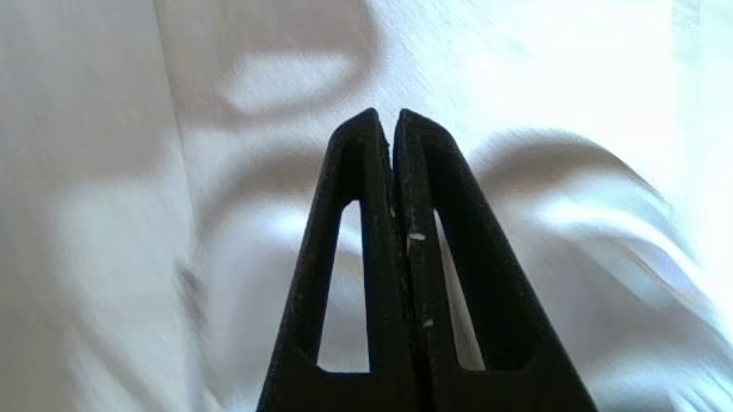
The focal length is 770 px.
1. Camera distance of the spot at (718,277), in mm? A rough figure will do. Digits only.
374
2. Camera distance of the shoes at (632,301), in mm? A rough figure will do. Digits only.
371
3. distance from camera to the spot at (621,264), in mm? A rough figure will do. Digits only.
367
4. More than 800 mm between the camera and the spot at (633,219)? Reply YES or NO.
NO
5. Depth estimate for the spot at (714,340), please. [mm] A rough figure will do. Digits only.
383
